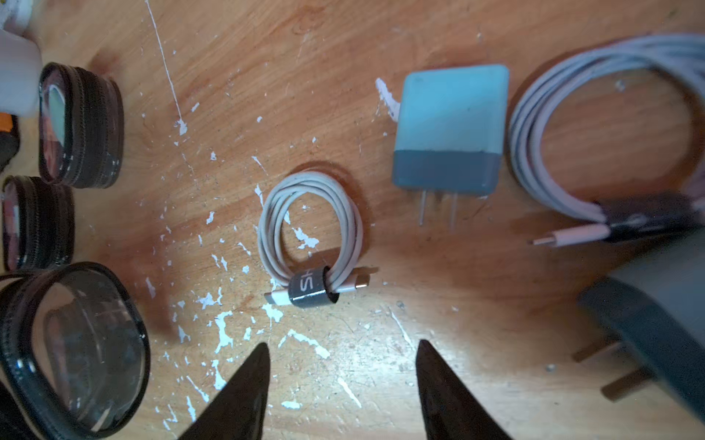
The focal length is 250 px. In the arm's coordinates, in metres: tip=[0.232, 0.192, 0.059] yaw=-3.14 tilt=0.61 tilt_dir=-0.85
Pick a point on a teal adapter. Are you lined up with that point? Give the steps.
Teal adapter: at (449, 126)
Going straight down, the gripper lands at: (382, 310)
Error right in the image ≈ 0.035 m
Error up in the image ≈ 0.084 m
Image right, in the arm's axes = (cos(yaw), sin(yaw)) = (cos(-3.14), sin(-3.14)) = (-1.000, -0.002)
Image up, in the arm's axes = (-sin(yaw), cos(yaw)) = (0.002, -1.000)
Move = error right × image right + error up × image up = 0.035 × (-1.000, -0.002) + 0.084 × (0.002, -1.000) = (-0.035, -0.084) m
New position = tip + move = (0.232, 0.192) + (-0.035, -0.084) = (0.197, 0.108) m
Length of the move = √((-0.035)² + (-0.084)²) = 0.091 m
Lined up (within 0.02 m)? 0.091 ≥ 0.02, so no
